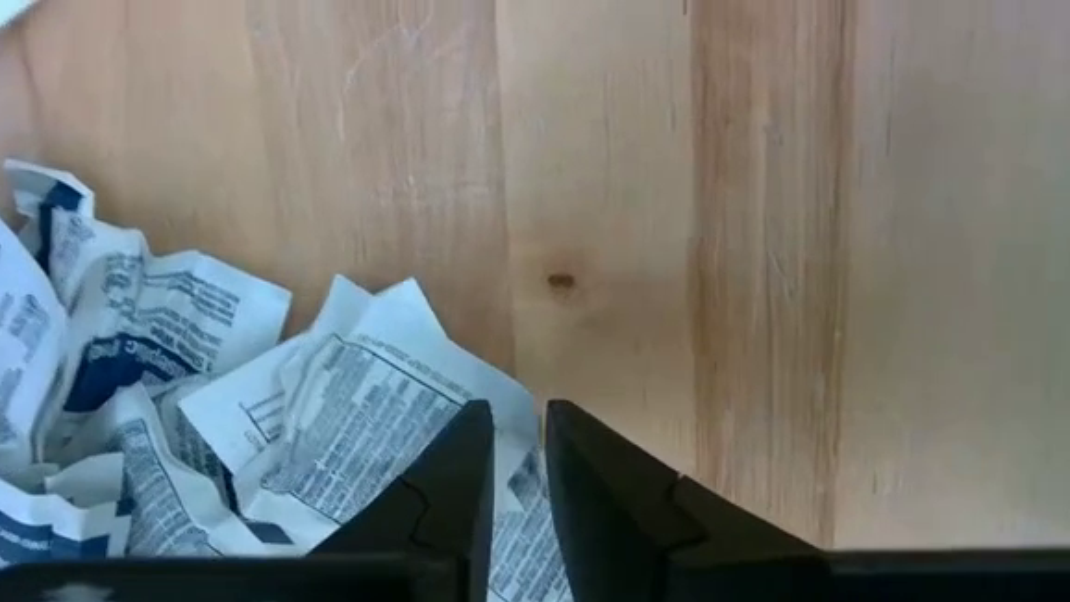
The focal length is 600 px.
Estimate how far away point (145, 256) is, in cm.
11.0
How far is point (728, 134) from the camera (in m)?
0.099
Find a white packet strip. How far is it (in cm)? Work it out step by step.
Pixel: (174, 315)
Opposite edges: (68, 335), (272, 345)
Size in pixels = √((272 - 68)² + (345 - 335)²) = 204 px
Real size ≈ 3.6 cm
Distance = focal length · real size / size in pixels = 600 · 3.6 / 204 = 10.6 cm
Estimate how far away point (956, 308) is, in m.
0.100
